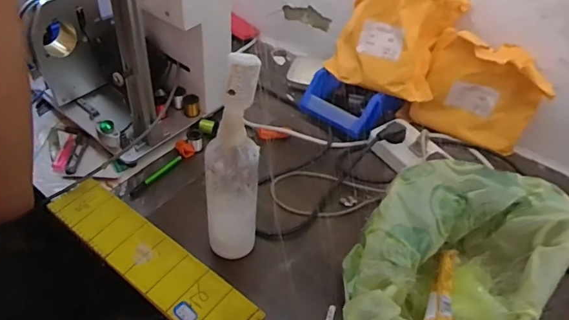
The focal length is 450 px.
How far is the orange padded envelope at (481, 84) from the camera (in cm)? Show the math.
Edges: (431, 53), (553, 98)
Real size ≈ 20.4 cm
Apparent size = √((553 − 431)² + (98 − 53)²) = 130 px
Depth = focal length × real size / apparent size = 450 × 20.4 / 130 = 70.6 cm
